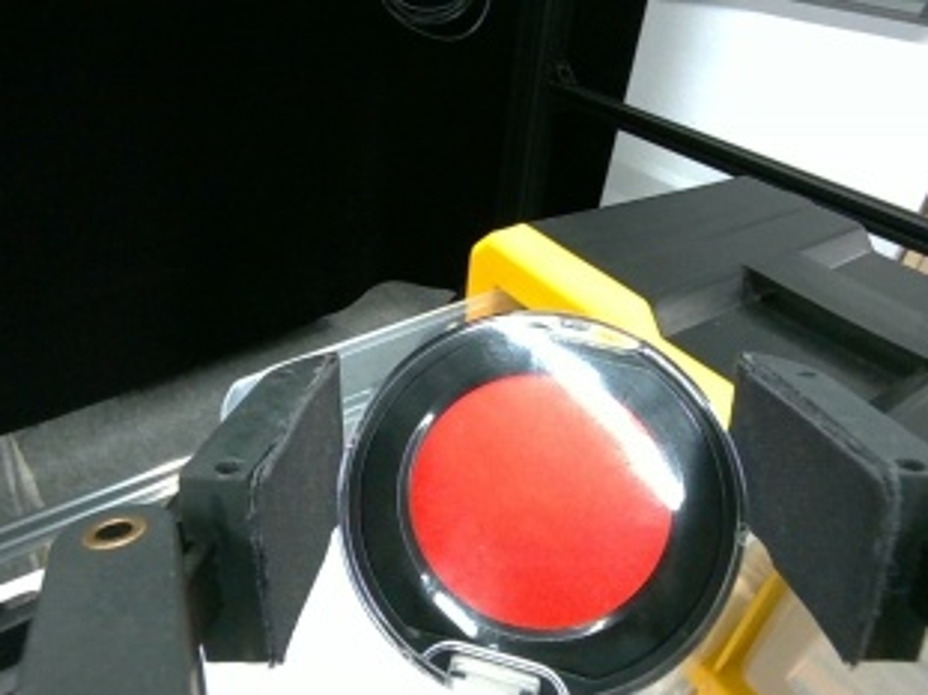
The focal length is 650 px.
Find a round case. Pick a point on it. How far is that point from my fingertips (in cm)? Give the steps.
Where the fingertips would meet: at (533, 395), depth ≈ 11.2 cm
Round case: at (541, 505), depth ≈ 8.9 cm
Forward = object depth - fingertip depth = 8.9 - 11.2 = -2.3 cm
Right of the fingertips ≈ -0.1 cm
Down from the fingertips ≈ 1.4 cm
Straight-line distance = √(forward² + right² + down²) = √((-2.3)² + (-0.1)² + 1.4²) = 2.7 cm
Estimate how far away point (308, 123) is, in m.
1.26
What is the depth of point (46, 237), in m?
1.09
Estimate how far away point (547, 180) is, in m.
1.50
